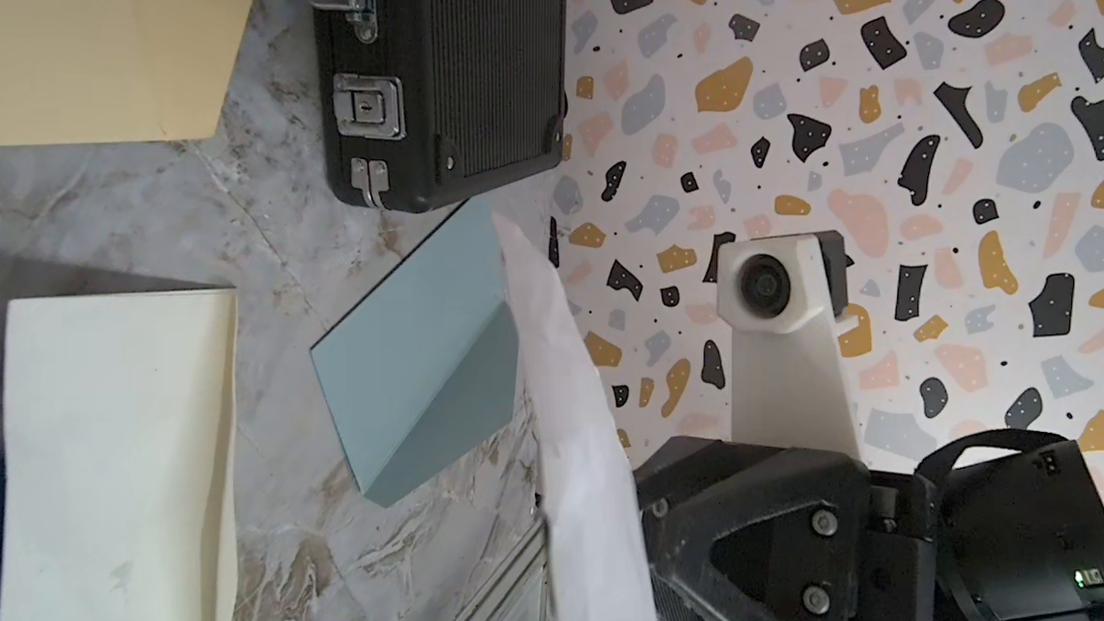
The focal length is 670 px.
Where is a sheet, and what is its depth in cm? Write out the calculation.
Pixel: (121, 401)
Edges: (1, 585), (235, 594)
Apparent size = √((235 − 1)² + (594 − 585)²) = 234 px
Real size ≈ 9.6 cm
Distance from the camera = focal length × real size ÷ apparent size = 670 × 9.6 ÷ 234 = 27.5 cm
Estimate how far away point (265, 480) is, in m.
0.352
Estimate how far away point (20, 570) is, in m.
0.228
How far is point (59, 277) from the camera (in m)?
0.242
